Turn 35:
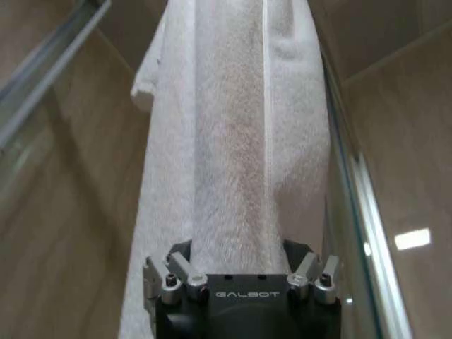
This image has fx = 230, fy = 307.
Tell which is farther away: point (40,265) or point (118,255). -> Point (118,255).
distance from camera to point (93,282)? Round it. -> About 83 cm.
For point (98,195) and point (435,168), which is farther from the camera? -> Point (98,195).
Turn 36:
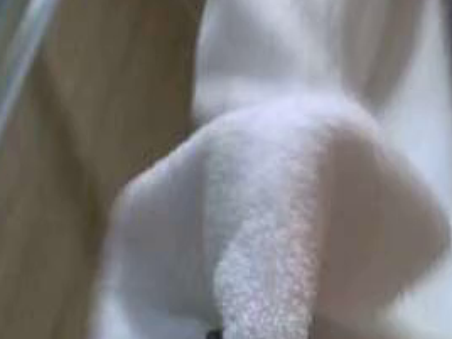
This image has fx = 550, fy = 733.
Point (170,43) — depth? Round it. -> About 159 cm.
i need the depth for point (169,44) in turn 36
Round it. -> About 158 cm.
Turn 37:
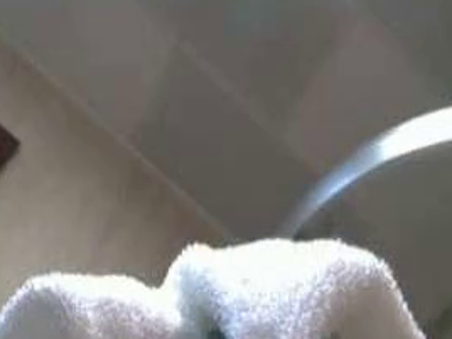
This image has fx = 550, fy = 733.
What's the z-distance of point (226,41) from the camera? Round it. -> About 130 cm.
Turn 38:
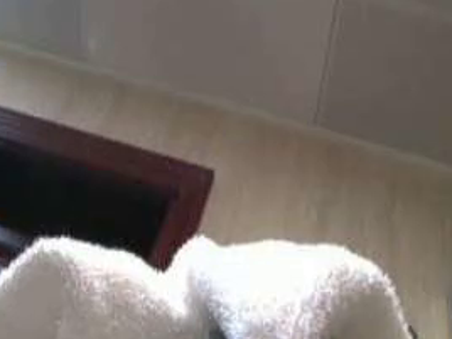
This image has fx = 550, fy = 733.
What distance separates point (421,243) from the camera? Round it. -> About 117 cm.
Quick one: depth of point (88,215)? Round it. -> About 124 cm.
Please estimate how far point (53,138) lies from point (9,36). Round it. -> About 37 cm.
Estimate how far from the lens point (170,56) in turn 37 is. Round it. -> About 135 cm.
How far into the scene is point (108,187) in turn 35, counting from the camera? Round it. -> About 96 cm.
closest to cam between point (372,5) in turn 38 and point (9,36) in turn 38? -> Point (372,5) in turn 38.
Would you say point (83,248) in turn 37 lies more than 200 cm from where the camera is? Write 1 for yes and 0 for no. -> 0
